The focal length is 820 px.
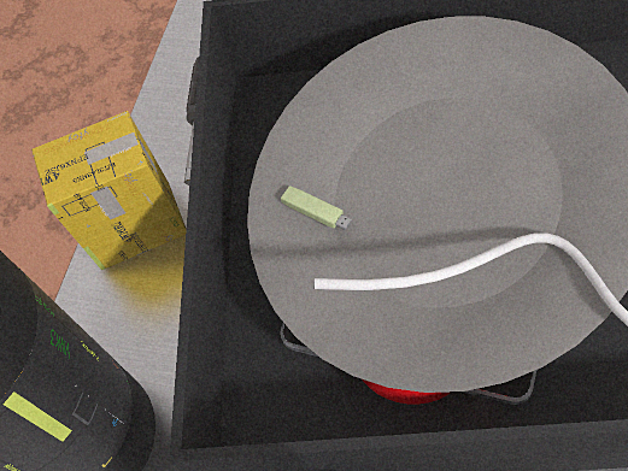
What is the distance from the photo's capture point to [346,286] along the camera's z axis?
1.286 feet

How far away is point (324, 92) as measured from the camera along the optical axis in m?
0.509

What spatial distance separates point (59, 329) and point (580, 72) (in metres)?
0.310

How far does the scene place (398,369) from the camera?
428 mm

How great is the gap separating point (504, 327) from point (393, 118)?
151mm

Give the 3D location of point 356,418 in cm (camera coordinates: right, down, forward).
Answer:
(2.4, 10.4, 46.5)

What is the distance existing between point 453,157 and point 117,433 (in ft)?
0.790

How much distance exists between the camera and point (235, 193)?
21.72 inches

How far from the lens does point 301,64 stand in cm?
58.8

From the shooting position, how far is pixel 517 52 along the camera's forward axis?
0.479m

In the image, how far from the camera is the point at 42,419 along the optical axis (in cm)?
36.7

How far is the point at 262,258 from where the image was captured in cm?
47.6

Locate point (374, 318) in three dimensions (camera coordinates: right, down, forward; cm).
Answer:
(3.3, 4.6, 44.9)

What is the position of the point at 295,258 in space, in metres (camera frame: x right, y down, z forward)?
(-0.010, 0.013, 0.475)

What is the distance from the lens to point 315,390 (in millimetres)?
477

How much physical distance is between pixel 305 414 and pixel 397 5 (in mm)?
270
